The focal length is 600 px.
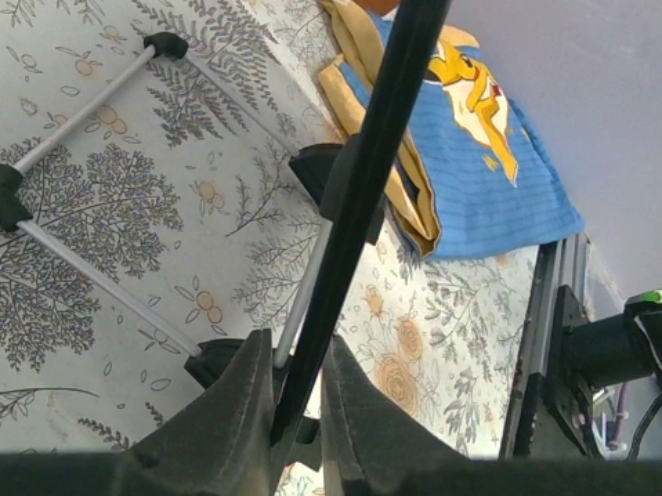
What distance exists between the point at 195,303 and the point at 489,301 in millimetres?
319

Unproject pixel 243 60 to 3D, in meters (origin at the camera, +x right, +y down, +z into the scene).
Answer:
(-0.054, -0.117, 0.371)

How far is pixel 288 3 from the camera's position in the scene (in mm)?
447

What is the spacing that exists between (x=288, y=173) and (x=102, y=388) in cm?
18.4

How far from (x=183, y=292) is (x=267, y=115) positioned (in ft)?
0.486

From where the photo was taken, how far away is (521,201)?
65.6 cm

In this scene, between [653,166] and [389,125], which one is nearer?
[389,125]

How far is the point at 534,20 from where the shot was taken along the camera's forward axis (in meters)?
0.748

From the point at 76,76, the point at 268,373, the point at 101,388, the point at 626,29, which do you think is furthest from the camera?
the point at 626,29

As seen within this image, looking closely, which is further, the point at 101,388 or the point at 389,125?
the point at 101,388

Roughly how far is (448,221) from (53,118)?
28.7cm

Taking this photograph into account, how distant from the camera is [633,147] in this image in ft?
2.565

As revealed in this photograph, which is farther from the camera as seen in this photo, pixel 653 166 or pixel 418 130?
pixel 653 166

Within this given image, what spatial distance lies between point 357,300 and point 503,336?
20.3cm

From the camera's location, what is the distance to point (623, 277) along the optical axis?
0.870 meters

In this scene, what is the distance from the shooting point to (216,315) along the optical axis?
0.888 ft

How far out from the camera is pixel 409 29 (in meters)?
0.073

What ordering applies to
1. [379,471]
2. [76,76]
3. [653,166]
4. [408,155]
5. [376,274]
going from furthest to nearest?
[653,166]
[408,155]
[376,274]
[76,76]
[379,471]

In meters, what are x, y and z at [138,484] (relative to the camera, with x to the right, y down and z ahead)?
(-0.012, 0.015, 0.037)

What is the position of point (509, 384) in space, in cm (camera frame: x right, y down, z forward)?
(14.3, 11.0, 47.9)

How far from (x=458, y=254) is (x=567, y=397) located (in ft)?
0.621

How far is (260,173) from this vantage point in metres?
0.338

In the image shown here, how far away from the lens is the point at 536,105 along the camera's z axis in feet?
2.612
